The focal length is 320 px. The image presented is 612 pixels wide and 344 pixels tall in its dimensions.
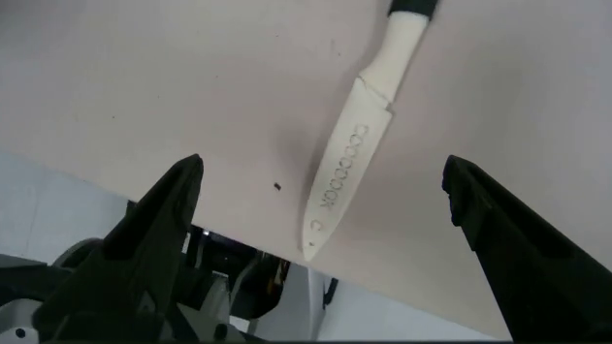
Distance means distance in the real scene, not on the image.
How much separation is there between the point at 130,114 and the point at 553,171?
255mm

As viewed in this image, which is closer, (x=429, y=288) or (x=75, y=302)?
(x=75, y=302)

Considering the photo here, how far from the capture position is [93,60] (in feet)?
0.62

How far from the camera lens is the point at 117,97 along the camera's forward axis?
19.2 centimetres

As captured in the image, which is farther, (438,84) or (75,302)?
(438,84)

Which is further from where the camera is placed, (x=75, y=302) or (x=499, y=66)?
(x=499, y=66)

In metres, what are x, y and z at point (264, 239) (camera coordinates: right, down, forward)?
(-0.027, 0.044, 0.203)

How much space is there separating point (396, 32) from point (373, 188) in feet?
0.29

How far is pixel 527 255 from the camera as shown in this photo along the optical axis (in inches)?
3.02

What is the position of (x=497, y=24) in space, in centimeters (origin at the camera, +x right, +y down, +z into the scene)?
(10.3, -8.0, 17.1)

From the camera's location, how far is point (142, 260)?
0.07 meters

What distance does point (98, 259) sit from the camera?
0.07 metres

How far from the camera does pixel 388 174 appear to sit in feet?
0.63

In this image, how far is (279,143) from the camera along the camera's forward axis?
0.19m

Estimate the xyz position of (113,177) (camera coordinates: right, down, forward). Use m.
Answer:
(-0.123, 0.004, 0.201)

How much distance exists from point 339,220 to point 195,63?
0.13 meters

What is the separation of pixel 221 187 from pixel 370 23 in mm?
129

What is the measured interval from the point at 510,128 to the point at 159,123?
0.21 meters

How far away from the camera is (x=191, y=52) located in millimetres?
184

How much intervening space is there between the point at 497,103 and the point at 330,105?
9.4 cm

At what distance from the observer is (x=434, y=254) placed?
199 millimetres
